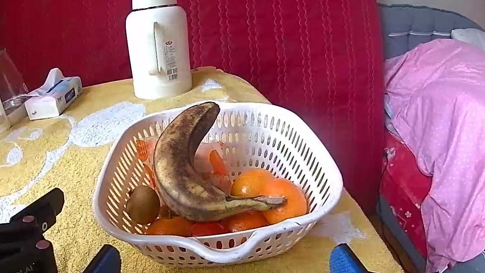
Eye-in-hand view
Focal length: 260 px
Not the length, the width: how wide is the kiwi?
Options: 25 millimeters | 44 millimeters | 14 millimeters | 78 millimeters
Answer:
25 millimeters
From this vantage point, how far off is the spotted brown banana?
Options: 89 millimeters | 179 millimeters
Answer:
179 millimeters
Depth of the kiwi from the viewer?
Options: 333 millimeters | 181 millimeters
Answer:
181 millimeters
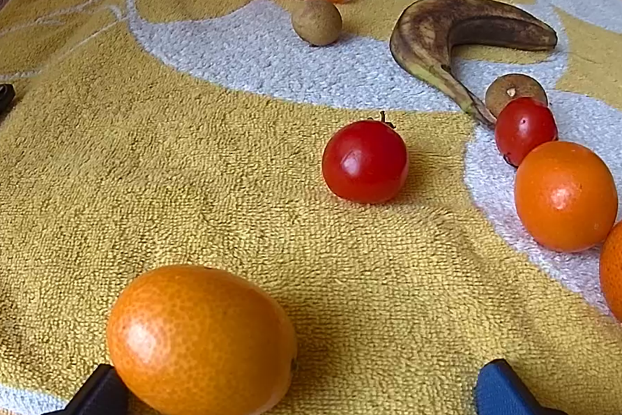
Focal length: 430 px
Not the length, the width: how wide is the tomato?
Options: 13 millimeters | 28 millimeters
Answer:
28 millimeters
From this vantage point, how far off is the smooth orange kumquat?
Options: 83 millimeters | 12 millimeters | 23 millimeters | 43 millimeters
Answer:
83 millimeters
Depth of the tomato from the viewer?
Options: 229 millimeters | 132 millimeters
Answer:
132 millimeters
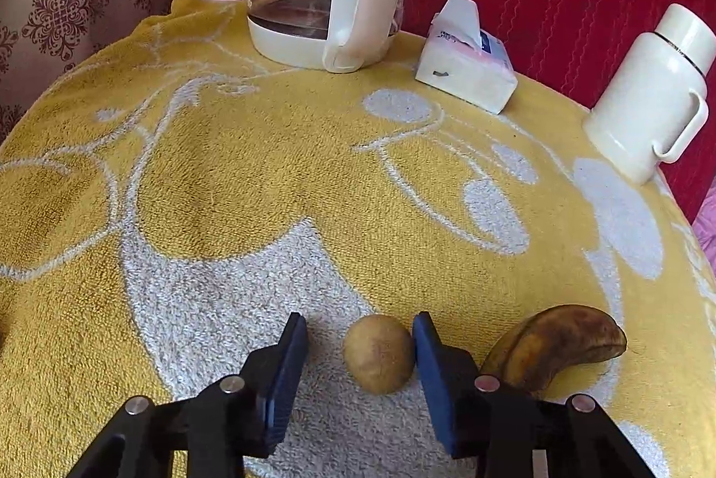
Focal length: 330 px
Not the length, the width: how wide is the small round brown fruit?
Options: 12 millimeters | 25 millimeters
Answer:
25 millimeters
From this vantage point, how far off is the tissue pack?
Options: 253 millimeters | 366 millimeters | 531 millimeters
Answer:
253 millimeters
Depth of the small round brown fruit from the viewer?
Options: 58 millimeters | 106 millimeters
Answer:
106 millimeters
